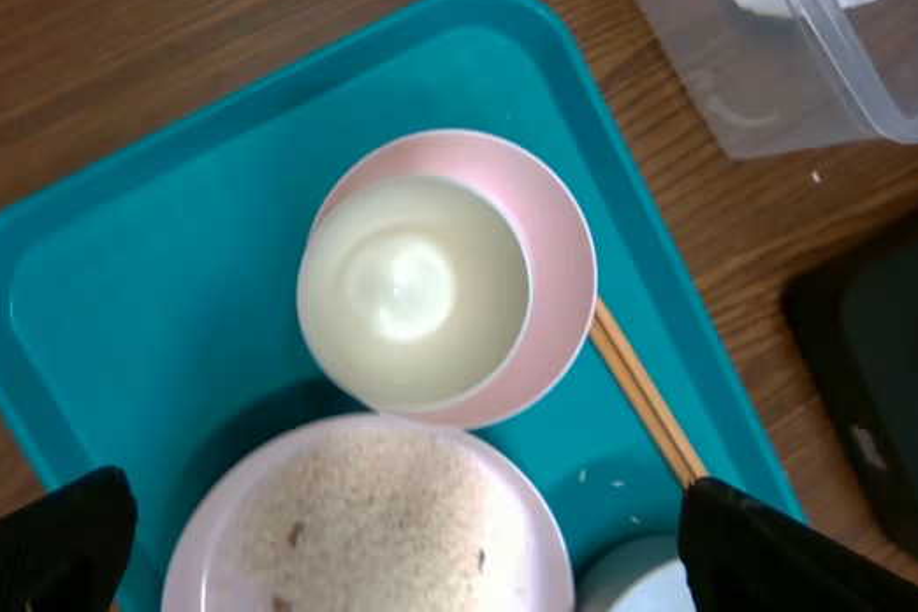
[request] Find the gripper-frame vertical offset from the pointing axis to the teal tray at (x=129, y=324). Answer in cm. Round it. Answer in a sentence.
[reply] You'd move 5cm down.
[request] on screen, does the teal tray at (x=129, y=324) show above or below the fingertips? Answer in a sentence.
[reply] The teal tray at (x=129, y=324) appears above the fingertips in the picture.
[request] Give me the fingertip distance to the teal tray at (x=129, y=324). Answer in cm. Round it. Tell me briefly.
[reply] 21cm away.
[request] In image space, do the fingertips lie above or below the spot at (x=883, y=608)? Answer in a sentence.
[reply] The fingertips appear above the spot at (x=883, y=608) in the image.
